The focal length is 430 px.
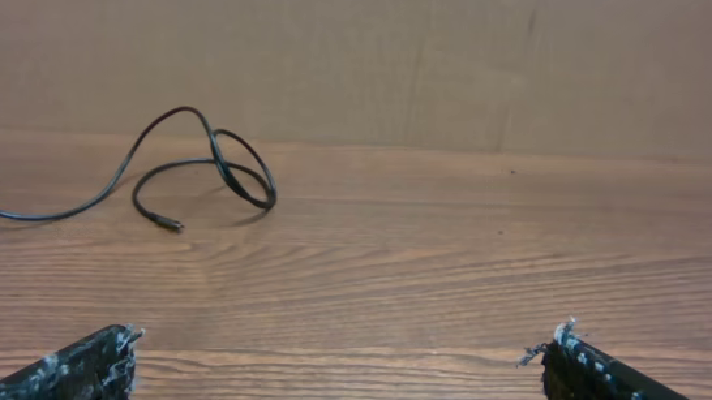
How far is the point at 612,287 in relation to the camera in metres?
0.396

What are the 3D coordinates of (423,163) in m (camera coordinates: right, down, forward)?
(0.093, -0.051, 0.596)

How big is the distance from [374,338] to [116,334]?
0.250 m

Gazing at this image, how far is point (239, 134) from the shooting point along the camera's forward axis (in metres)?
0.609

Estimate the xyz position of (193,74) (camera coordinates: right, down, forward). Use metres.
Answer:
(-0.218, -0.168, 0.563)

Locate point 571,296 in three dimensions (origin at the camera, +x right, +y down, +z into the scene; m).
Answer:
(0.192, 0.086, 0.379)

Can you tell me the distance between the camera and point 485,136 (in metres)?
0.648

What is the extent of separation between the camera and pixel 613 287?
0.396 m

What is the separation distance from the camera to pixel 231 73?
56.8 centimetres

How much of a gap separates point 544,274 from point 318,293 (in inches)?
8.50

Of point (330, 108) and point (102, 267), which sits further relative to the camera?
point (330, 108)

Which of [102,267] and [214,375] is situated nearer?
[214,375]

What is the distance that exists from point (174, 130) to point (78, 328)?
0.361m

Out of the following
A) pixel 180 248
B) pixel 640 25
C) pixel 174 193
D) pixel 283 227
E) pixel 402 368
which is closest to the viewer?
pixel 402 368

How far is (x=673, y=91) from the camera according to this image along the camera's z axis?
64.3cm

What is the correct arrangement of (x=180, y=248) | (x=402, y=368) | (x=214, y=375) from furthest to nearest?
(x=180, y=248)
(x=402, y=368)
(x=214, y=375)

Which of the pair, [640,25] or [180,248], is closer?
[180,248]

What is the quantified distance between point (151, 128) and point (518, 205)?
0.486 m

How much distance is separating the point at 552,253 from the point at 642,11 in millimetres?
392

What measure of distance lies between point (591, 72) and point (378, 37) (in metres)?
0.315

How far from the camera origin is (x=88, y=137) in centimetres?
56.4

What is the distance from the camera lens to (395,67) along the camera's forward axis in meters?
0.585

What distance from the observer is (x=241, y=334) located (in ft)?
1.003
